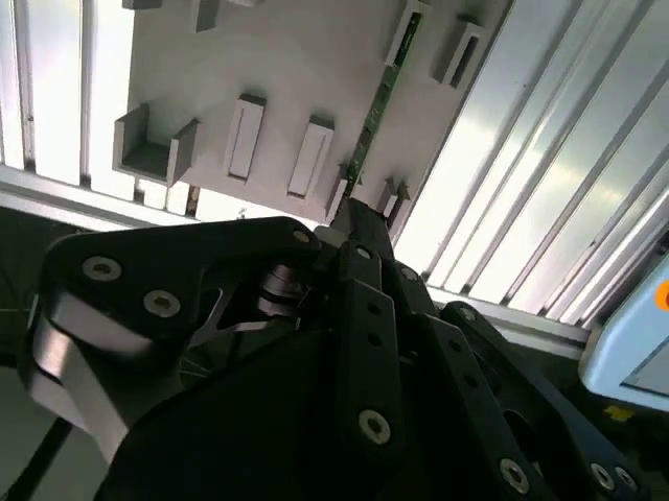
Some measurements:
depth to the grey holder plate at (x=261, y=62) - 258 millimetres.
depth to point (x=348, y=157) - 291 millimetres.
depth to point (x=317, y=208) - 311 millimetres.
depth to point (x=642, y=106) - 278 millimetres.
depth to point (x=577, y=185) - 307 millimetres.
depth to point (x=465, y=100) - 275 millimetres.
